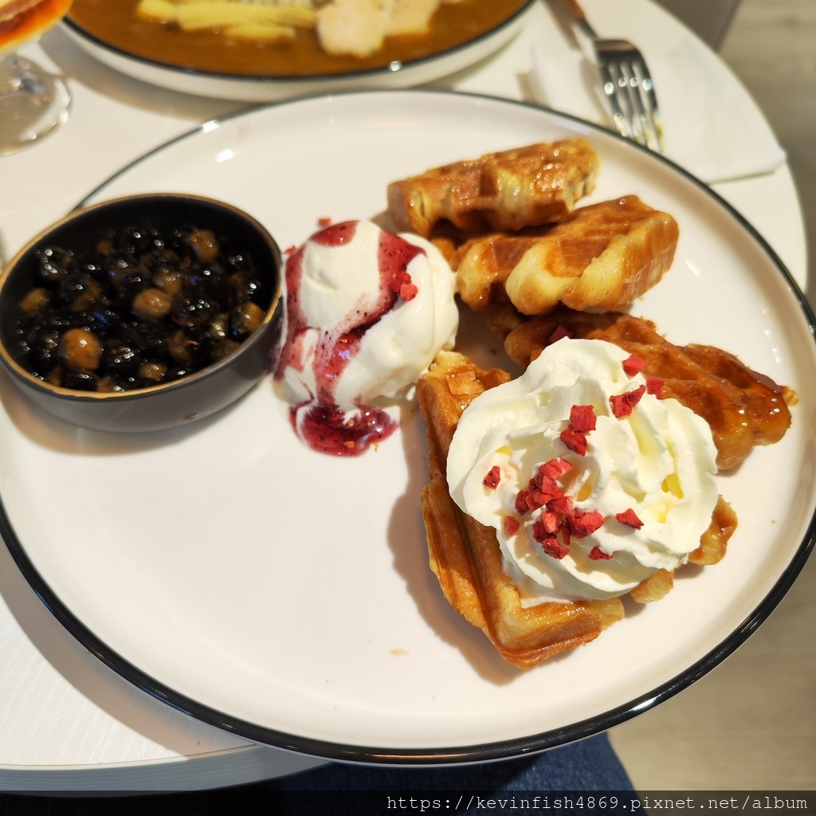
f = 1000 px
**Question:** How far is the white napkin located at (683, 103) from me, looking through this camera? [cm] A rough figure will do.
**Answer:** Approximately 42 centimeters.

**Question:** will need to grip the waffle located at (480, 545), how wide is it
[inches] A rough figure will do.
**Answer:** 3 inches or so.

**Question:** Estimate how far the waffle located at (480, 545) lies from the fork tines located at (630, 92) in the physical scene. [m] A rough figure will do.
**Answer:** Looks like 0.22 meters.

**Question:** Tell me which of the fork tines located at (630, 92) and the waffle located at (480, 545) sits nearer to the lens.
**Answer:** The closer one is the waffle.

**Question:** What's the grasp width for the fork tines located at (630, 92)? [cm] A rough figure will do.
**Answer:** Looks like 2 centimeters.

